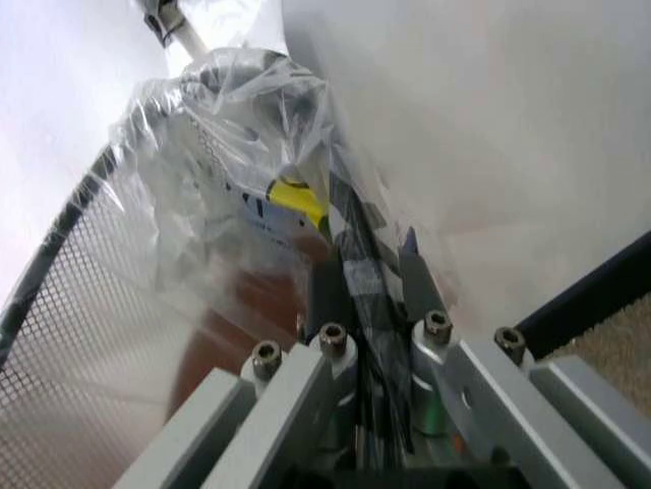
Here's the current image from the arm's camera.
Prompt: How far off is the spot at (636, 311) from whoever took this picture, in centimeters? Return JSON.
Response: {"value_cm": 37.1}

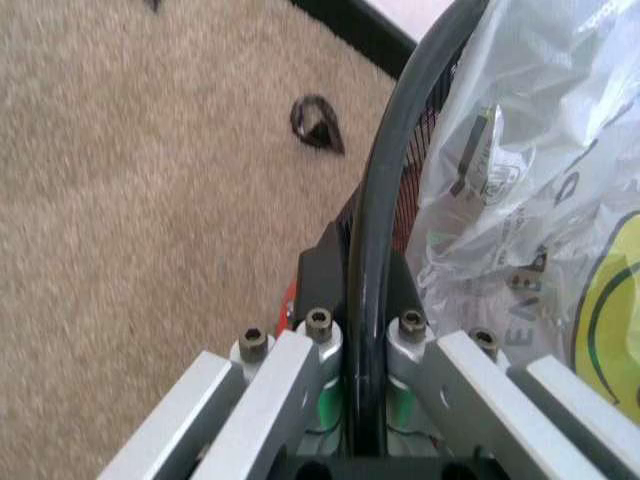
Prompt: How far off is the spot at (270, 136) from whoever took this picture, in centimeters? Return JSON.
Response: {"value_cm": 35.5}

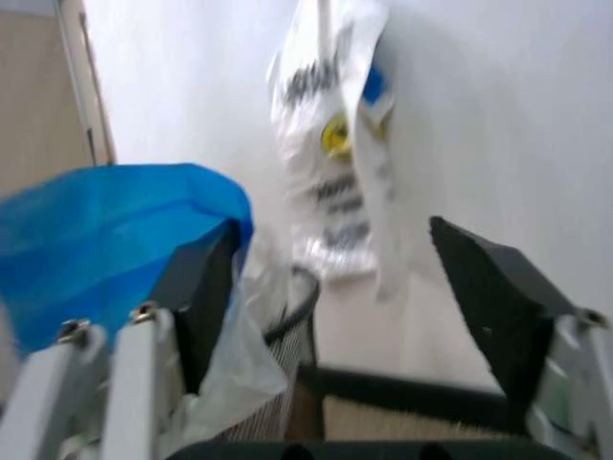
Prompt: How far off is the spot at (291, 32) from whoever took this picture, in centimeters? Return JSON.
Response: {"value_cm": 52.0}

